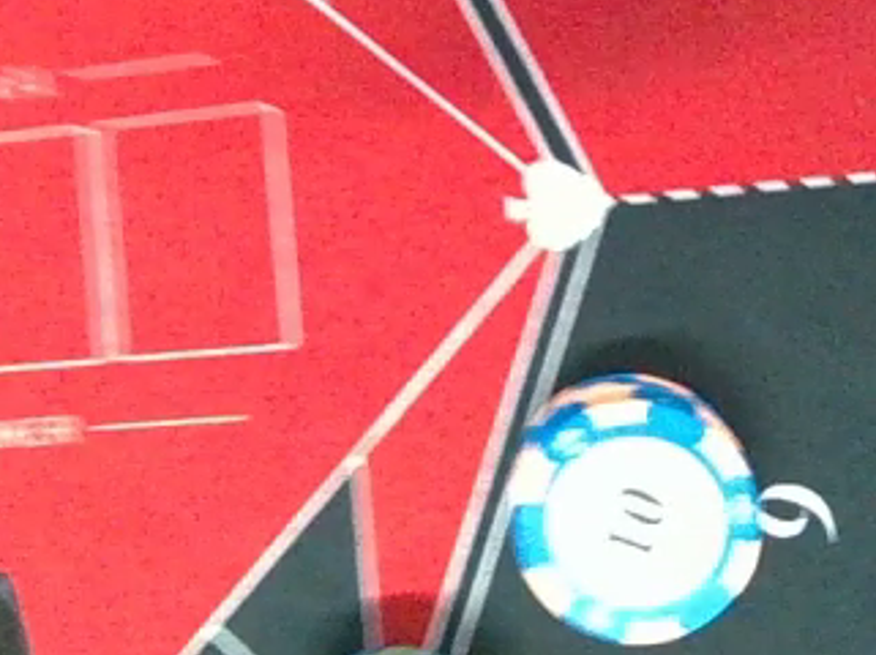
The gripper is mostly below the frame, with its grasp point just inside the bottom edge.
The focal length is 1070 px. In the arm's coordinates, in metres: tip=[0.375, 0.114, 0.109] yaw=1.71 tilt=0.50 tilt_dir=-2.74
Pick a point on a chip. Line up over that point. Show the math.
Chip: at (631, 489)
Where the gripper would land: (553, 482)
Offset right in the image ≈ 0.013 m
Offset up in the image ≈ -0.001 m
Image right, in the arm's axes = (cos(yaw), sin(yaw)) = (cos(1.71), sin(1.71)) = (-0.139, 0.990)
Image up, in the arm's axes = (-sin(yaw), cos(yaw)) = (-0.990, -0.139)
Move = offset right × image right + offset up × image up = 0.013 × (-0.139, 0.990) + (-0.001) × (-0.990, -0.139) = (-0.001, 0.013) m
Goal = tip + move = (0.375, 0.114) + (-0.001, 0.013) = (0.374, 0.127) m
Length of the move = √((-0.001)² + 0.013²) = 0.013 m
Lined up before the move (within 0.02 m)? 0.013 < 0.02, so yes
